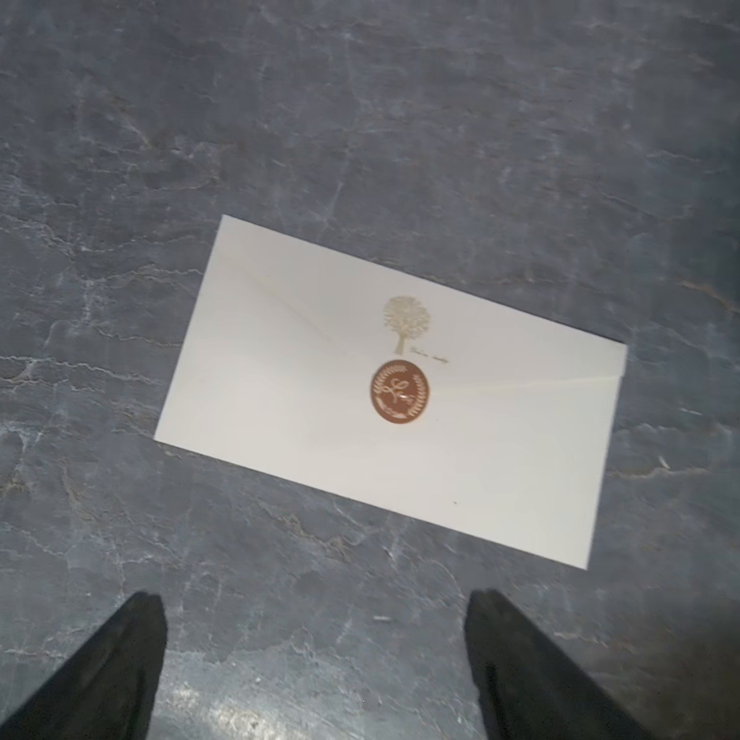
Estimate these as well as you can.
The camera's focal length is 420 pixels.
(1) Would pulling the white envelope to the left bring it closer to the centre of the photo?
Solution: yes
(2) Comparing the white envelope with the round brown seal, is it an error to call the white envelope the smaller one?
Solution: yes
(3) Which side of the image centre has room free of the white envelope, left or right?
Solution: left
